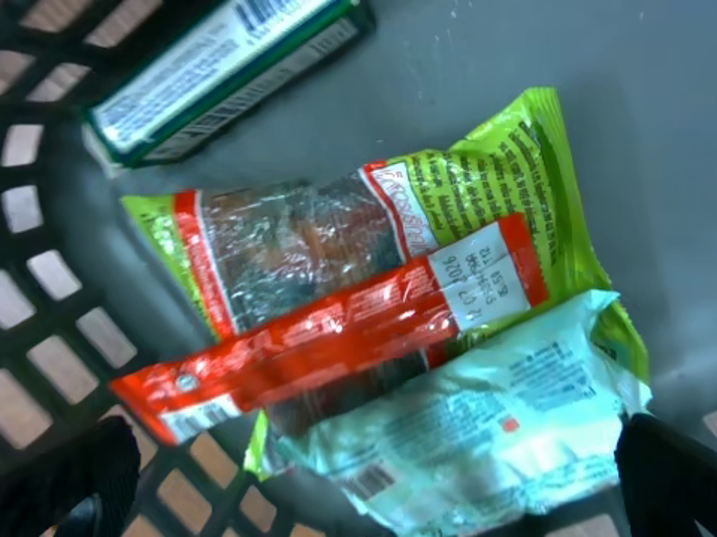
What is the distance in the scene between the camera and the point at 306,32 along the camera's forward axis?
0.470 ft

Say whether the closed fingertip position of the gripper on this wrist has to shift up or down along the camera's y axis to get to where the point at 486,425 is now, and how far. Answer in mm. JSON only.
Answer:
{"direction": "down", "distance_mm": 20}

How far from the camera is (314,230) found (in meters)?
0.170

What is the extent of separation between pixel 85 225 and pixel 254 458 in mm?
126

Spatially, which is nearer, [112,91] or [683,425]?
[112,91]

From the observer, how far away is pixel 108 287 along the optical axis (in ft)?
0.692

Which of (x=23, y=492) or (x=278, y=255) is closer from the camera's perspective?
(x=23, y=492)

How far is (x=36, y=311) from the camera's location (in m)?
0.185

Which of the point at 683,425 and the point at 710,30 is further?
the point at 683,425

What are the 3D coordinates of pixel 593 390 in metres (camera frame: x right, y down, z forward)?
(0.075, 0.039, 0.151)

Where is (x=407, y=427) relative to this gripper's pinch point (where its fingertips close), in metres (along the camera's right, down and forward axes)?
(0.013, 0.021, 0.071)

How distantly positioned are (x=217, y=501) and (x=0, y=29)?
0.604 ft

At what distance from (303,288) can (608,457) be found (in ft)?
0.393

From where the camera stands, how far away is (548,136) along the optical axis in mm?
138

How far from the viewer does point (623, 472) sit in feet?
0.298

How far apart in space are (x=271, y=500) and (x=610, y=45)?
23.5 centimetres

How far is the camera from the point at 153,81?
6.01 inches

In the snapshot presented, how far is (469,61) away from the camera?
16.7 cm

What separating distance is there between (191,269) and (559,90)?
14.4 cm

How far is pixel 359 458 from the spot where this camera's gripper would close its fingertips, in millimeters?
85

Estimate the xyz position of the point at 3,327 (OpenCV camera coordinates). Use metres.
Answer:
(-0.123, 0.021, 0.173)

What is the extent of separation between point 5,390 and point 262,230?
0.100m

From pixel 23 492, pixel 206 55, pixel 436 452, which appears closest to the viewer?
pixel 23 492

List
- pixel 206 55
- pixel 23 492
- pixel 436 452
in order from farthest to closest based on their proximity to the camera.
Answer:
pixel 436 452 > pixel 206 55 > pixel 23 492

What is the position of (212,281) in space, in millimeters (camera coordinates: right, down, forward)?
(-51, 5, 175)

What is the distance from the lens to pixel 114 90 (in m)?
0.158

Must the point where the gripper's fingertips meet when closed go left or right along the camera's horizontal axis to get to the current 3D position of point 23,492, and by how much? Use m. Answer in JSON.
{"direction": "left", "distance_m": 0.049}
